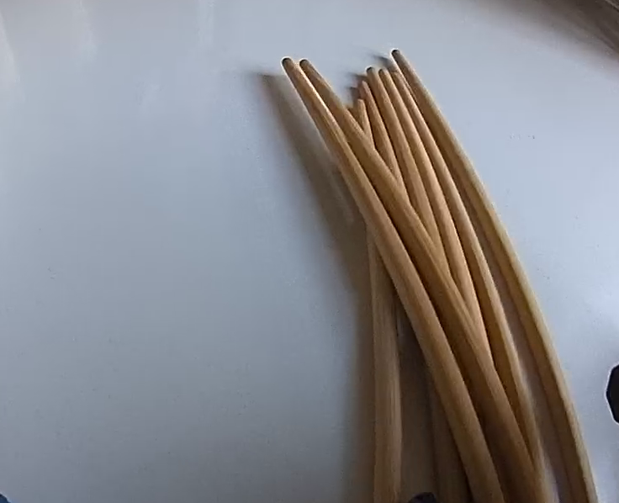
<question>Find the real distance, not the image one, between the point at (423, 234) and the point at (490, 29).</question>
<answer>20.2 cm</answer>
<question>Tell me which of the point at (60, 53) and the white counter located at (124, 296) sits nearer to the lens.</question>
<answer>The white counter located at (124, 296)</answer>
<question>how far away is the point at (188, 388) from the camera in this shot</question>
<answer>12.2 cm</answer>
